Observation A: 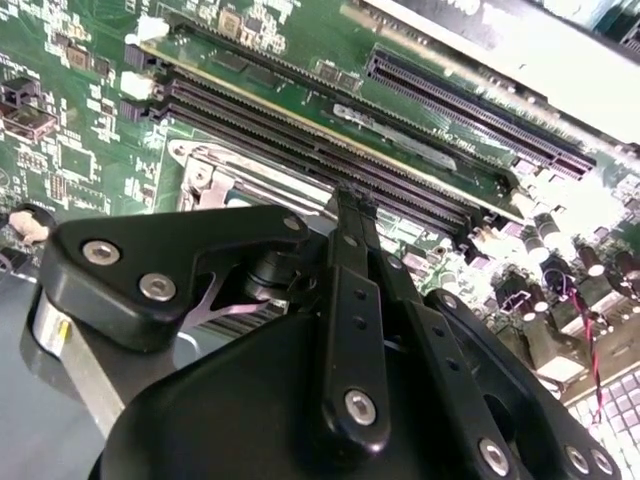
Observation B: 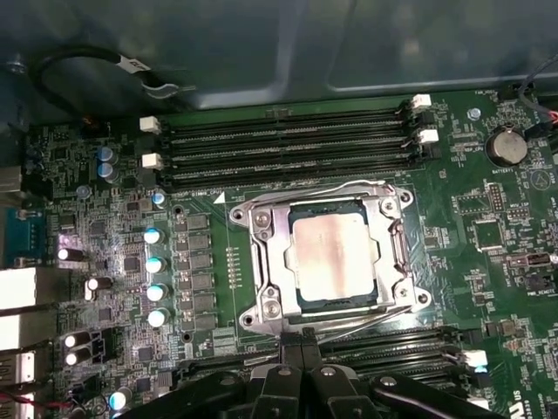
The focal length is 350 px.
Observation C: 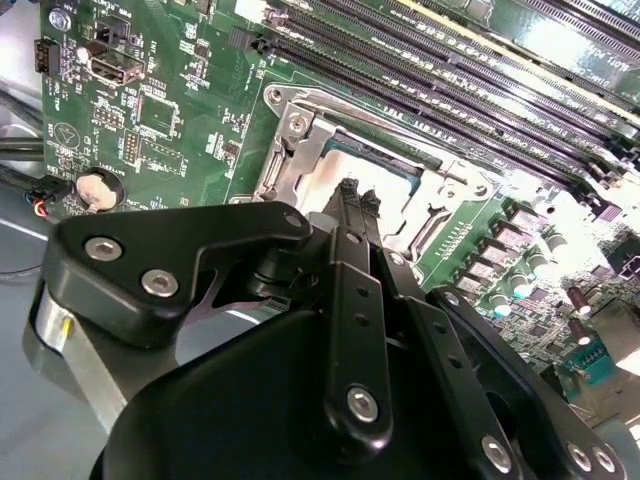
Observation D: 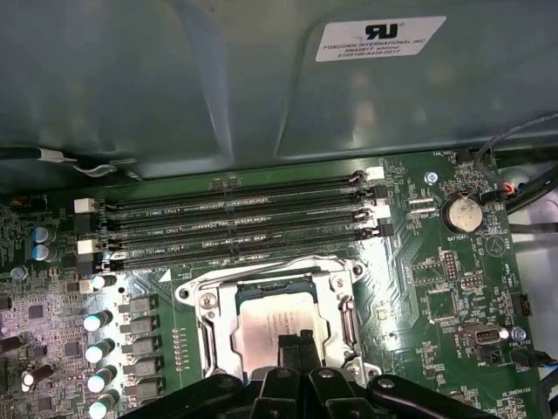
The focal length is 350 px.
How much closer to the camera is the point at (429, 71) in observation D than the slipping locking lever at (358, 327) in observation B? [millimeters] 70
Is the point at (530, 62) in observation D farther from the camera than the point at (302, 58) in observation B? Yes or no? No
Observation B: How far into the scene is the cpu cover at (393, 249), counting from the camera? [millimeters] 184
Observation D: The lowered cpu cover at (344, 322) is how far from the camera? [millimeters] 181
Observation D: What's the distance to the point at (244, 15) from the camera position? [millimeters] 74
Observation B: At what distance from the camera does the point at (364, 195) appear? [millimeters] 189
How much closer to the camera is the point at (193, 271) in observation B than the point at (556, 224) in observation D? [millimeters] 41
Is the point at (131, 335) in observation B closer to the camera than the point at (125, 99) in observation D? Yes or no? No
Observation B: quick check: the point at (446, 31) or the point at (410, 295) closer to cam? point at (446, 31)
